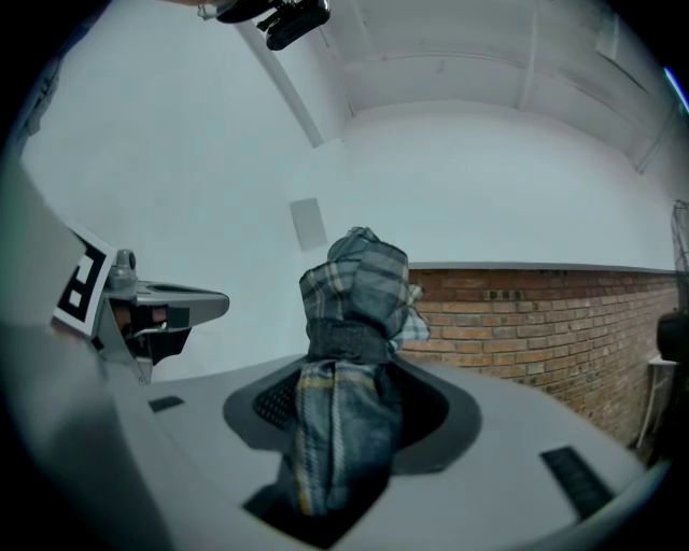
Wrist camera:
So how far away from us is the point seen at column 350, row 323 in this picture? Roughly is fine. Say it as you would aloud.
Nine centimetres.
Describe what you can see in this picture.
A wide-angle view shows a bundled plaid cloth with a dark band around it, above a light grey surface, with white walls and a section of brick wall behind it.
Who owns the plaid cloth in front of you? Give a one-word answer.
Unknown
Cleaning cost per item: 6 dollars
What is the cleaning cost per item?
The cleaning cost is 6 dollars per item.
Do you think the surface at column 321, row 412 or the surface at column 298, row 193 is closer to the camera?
The surface at column 321, row 412.
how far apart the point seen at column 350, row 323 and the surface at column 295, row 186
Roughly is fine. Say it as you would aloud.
Eighty-three centimetres.
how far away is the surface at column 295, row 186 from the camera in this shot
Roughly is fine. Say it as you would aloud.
Seventy-two centimetres.
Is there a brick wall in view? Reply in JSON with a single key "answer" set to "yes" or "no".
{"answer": "yes"}
